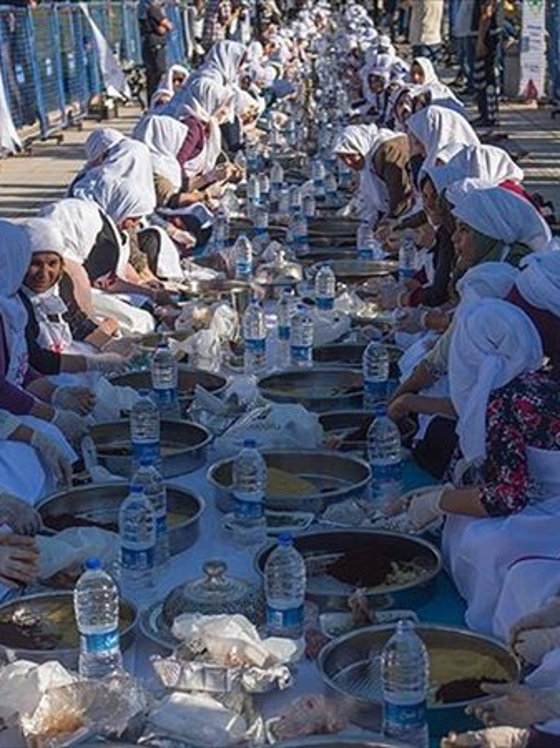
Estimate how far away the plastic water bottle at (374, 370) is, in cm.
555.9
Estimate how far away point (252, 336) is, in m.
6.27
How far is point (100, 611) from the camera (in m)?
3.47
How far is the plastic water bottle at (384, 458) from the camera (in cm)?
478.9
